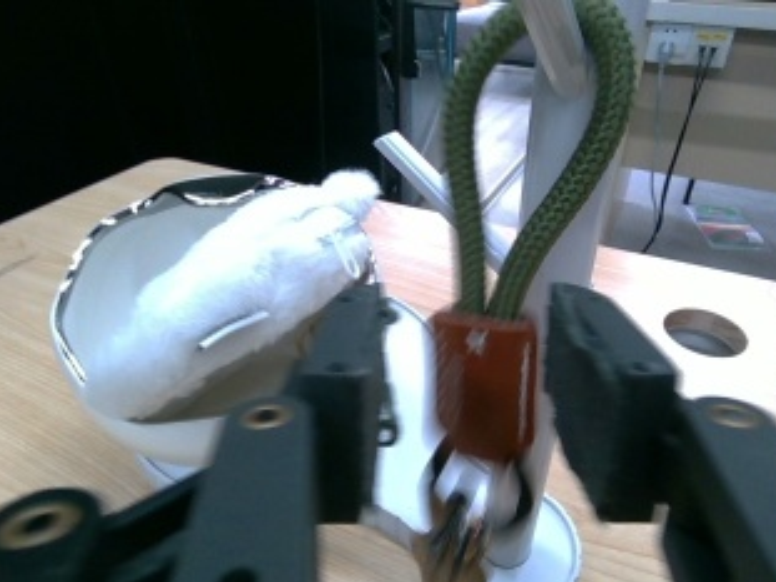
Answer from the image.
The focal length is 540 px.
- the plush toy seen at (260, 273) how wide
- 4.1 cm.
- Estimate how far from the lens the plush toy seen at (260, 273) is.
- 17.5 cm.
